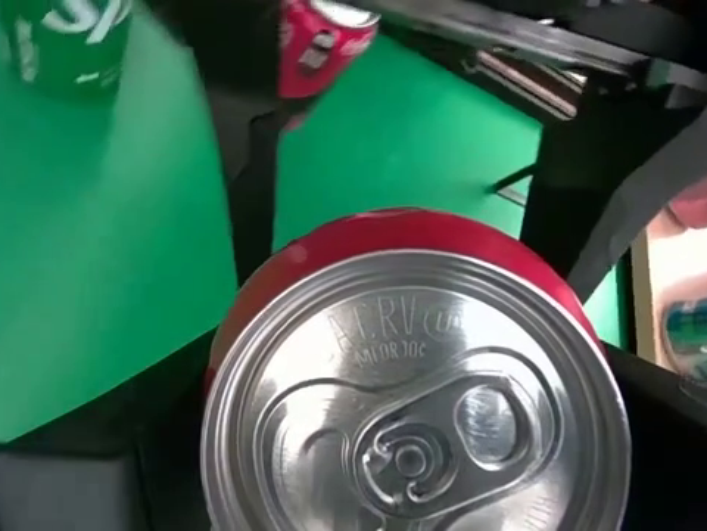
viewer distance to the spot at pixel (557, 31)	0.105 m
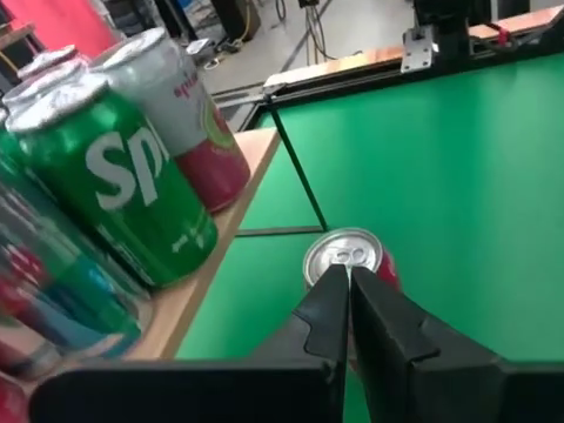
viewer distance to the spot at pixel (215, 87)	3.479 m
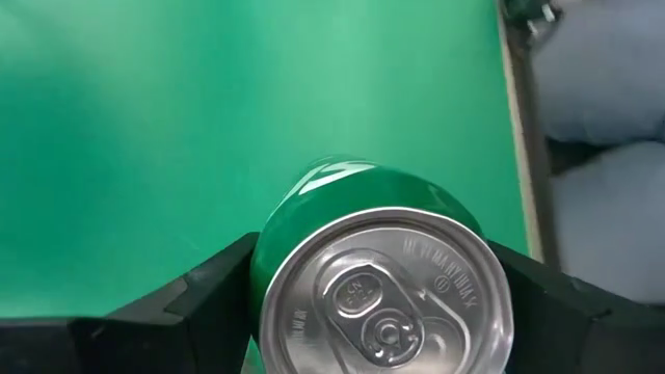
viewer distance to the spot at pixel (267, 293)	0.065 m
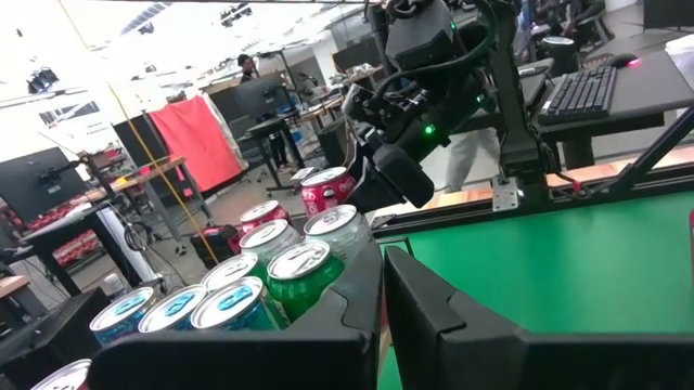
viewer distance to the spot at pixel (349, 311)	0.064 m
